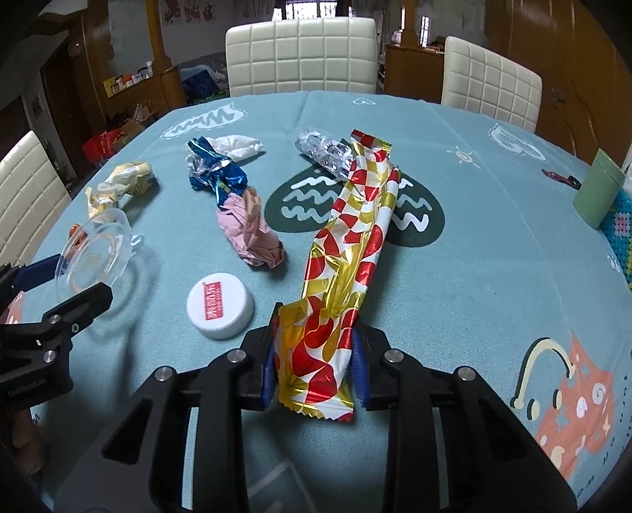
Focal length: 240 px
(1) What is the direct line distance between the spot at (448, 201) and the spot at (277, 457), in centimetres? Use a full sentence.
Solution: The direct distance between the spot at (448, 201) and the spot at (277, 457) works out to 23.2 centimetres.
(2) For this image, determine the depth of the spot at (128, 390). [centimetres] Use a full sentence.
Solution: The spot at (128, 390) has a depth from the camera of 9.8 centimetres.
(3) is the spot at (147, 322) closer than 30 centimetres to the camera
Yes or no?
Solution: Yes
